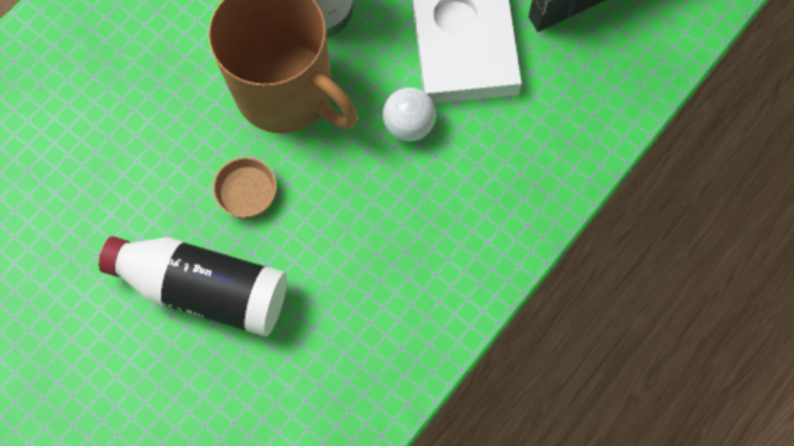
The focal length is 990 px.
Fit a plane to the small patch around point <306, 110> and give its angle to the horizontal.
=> about 88 deg
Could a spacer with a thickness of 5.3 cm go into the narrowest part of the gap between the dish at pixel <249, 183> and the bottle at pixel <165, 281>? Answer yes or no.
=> no
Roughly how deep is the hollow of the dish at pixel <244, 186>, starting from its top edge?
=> about 1.1 cm
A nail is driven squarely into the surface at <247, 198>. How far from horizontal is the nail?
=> about 90 deg
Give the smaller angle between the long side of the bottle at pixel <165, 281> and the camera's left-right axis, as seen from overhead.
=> about 17 deg
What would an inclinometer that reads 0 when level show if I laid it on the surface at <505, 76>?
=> about 2 deg
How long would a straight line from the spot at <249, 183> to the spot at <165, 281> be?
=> about 11.7 cm
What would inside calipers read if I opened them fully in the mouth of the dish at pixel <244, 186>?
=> about 4.8 cm
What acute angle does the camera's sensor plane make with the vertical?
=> about 72 deg
